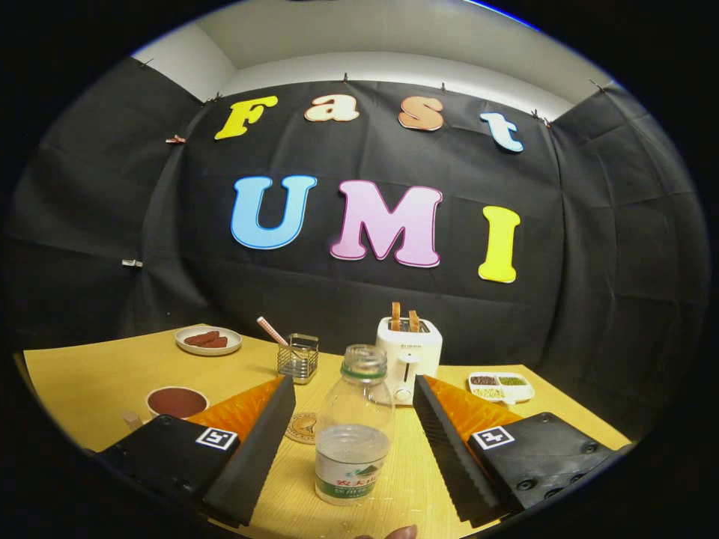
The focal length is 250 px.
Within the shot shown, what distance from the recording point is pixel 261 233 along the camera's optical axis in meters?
0.796

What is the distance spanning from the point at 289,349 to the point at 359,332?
0.321 m

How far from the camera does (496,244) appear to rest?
2.360ft

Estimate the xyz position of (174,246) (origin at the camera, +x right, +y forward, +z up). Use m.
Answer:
(-0.810, 0.849, 0.125)

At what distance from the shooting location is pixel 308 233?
0.777 m

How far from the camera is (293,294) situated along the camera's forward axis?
2.516ft

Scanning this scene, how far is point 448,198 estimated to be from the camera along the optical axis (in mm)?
750

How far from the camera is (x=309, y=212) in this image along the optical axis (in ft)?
2.571

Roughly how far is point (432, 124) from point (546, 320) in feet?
3.157

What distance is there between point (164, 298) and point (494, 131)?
5.443 feet

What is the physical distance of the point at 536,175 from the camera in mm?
730

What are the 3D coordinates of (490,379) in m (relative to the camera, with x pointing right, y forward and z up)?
(0.318, 0.472, -0.298)

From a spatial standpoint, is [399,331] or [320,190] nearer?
[399,331]

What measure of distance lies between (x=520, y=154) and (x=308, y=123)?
88.5 centimetres

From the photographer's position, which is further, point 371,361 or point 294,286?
point 294,286

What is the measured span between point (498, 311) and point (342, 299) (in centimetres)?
51.0

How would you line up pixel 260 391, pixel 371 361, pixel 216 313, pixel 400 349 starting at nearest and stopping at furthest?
1. pixel 260 391
2. pixel 371 361
3. pixel 400 349
4. pixel 216 313

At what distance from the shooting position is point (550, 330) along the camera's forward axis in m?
0.674

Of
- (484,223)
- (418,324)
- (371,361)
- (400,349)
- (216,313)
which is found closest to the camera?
(371,361)

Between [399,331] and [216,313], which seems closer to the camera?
[399,331]

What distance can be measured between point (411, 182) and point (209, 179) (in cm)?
83.0

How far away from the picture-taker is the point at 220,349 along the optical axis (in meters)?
0.528

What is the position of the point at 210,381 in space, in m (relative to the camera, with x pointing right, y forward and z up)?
(-0.304, 0.383, -0.258)
